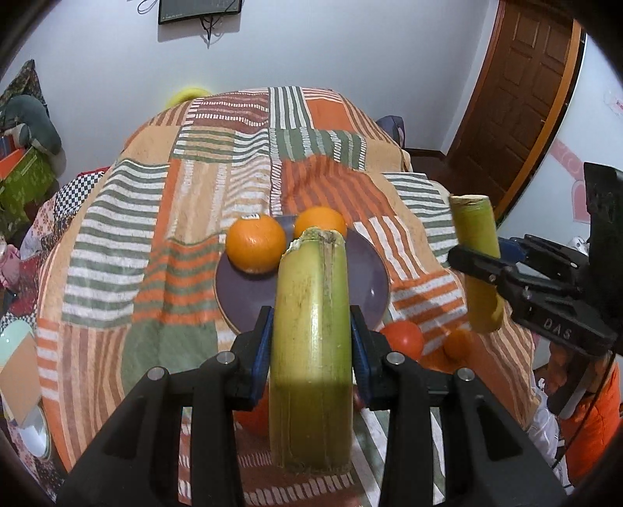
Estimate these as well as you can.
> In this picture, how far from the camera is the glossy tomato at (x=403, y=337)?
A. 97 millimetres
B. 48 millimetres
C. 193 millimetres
C. 193 millimetres
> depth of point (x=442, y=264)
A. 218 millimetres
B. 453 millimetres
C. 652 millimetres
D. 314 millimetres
D. 314 millimetres
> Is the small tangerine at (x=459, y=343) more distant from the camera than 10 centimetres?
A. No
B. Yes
B. Yes
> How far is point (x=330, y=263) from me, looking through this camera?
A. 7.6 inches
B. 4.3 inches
B. 4.3 inches
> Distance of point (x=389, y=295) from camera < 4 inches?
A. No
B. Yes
A. No
